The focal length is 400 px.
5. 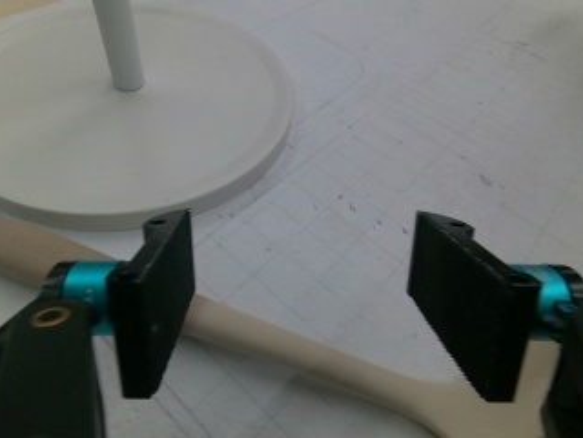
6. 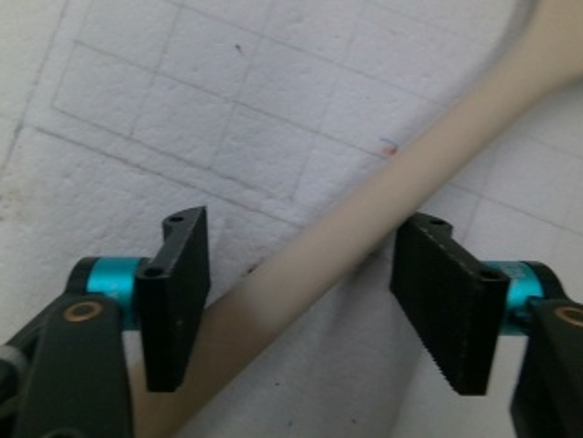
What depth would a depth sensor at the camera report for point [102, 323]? 6.0 centimetres.
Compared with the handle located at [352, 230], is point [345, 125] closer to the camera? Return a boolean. False
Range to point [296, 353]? 10.9 centimetres.
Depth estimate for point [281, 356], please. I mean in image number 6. 10.8 centimetres.
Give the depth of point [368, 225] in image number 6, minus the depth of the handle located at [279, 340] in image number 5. -6.8 centimetres.
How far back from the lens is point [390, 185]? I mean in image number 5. 23.8 centimetres.
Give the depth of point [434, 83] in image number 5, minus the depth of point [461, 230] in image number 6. 20.3 centimetres.
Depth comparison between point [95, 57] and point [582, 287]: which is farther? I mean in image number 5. Point [95, 57].
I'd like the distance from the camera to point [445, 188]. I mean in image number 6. 11.2 centimetres.
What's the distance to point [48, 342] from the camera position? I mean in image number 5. 5.8 centimetres.
